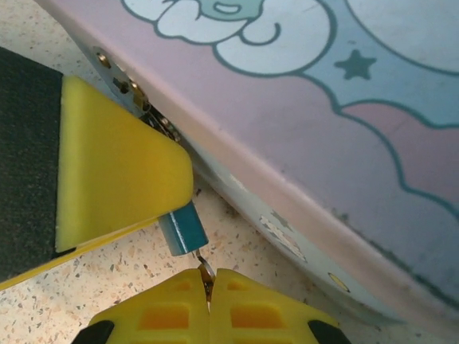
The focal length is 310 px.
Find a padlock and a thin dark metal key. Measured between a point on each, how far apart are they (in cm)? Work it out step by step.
Padlock: at (184, 228), depth ≈ 8.3 cm
Thin dark metal key: at (204, 274), depth ≈ 8.8 cm
Offset in the image plane ≈ 1.5 cm
Depth offset = 8.8 − 8.3 = 0.5 cm
Distance = √(offset in the image plane² + depth offset²) = √(1.5² + 0.5²) = 1.6 cm
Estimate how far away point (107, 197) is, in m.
0.064
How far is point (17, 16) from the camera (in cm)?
26.4
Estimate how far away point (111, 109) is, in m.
0.068
